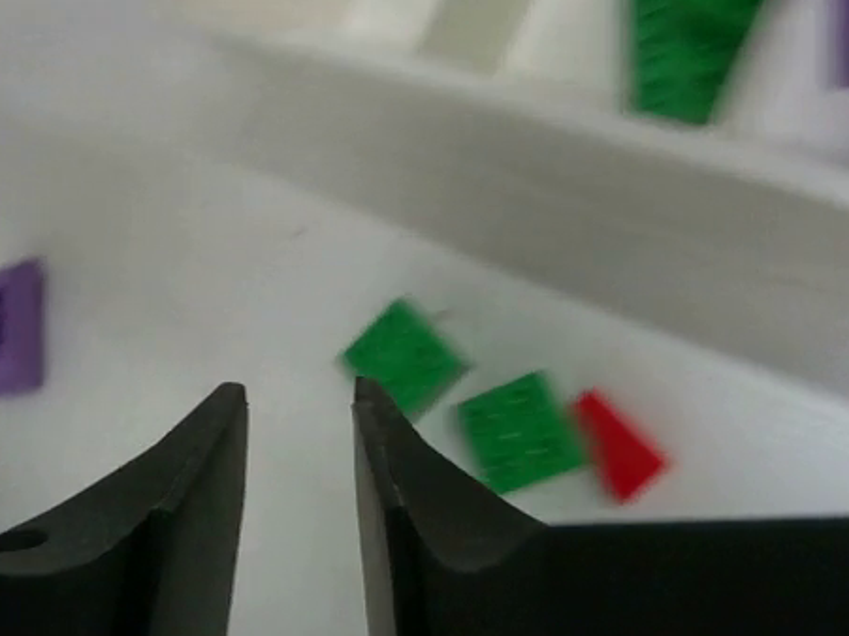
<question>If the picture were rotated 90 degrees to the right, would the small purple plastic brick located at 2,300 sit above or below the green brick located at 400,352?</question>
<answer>above</answer>
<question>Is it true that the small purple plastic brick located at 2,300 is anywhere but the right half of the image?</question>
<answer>yes</answer>
